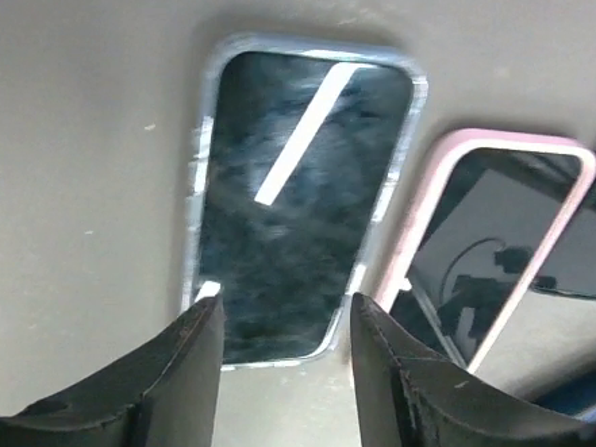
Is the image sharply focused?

No, the image is somewhat blurry, with soft edges and little fine detail.

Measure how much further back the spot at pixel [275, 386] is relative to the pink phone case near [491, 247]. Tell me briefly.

Estimated 3.6 centimetres.

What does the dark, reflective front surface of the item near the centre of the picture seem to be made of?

Glass or glossy plastic

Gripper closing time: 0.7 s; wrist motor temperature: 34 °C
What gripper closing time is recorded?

The recorded gripper closing time is 0.7 s.

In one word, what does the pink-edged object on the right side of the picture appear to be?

Phone

